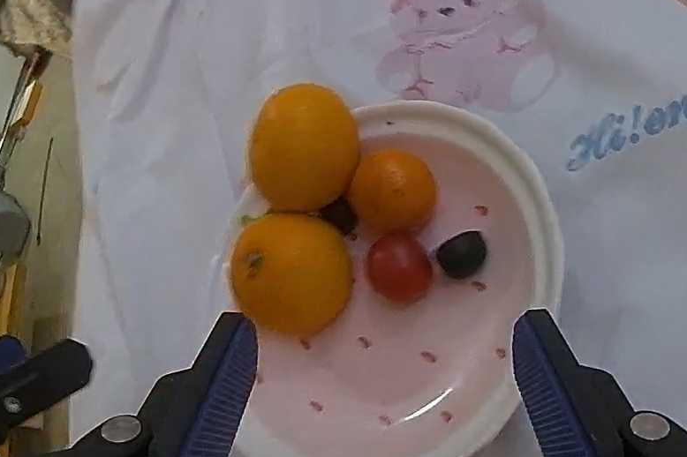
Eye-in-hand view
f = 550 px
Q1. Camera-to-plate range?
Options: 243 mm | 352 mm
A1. 243 mm

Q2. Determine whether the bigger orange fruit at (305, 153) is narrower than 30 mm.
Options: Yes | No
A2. No

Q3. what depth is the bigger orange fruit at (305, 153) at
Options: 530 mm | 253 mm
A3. 253 mm

